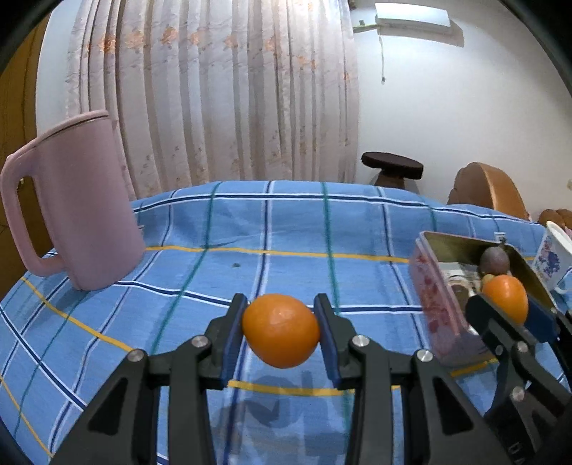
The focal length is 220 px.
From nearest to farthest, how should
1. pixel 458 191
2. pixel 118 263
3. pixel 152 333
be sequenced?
pixel 152 333
pixel 118 263
pixel 458 191

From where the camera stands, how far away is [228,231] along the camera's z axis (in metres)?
0.280

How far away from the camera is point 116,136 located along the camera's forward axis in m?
0.562

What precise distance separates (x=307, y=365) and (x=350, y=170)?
95.16 inches

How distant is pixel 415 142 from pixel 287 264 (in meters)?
2.412

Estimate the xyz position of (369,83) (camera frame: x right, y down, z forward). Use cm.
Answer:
(97.5, -175.0, 175.9)

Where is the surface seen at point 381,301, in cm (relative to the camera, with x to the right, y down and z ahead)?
(10.3, 5.7, 19.8)

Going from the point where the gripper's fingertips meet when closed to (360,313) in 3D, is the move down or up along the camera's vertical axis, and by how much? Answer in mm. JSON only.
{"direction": "down", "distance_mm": 29}

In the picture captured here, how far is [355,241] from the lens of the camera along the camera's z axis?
260mm

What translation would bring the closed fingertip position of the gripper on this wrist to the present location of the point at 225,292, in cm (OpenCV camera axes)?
(-5.6, 1.5, 8.5)

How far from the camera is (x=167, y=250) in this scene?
0.904ft

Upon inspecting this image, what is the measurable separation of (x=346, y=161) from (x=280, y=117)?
1177 mm

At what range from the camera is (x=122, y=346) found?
0.146 metres

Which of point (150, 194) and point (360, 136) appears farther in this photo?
point (360, 136)

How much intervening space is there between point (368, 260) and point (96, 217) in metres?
0.333

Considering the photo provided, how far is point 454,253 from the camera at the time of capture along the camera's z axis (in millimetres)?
225

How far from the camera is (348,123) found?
1904 millimetres

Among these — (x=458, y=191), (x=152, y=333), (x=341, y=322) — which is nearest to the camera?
(x=341, y=322)

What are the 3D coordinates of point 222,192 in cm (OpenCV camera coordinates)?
(-8.1, -7.4, 30.0)

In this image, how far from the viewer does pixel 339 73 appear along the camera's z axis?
4.983 ft

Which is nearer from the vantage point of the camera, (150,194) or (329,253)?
(329,253)

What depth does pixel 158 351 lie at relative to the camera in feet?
0.490

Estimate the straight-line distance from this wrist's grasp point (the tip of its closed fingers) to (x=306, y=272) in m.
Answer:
0.112

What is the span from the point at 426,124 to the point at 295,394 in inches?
100.10

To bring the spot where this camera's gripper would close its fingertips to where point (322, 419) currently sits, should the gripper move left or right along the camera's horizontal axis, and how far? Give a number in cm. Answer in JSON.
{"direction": "right", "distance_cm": 2.9}

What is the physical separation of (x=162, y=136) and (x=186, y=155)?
5.86 inches

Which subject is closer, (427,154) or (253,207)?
(253,207)
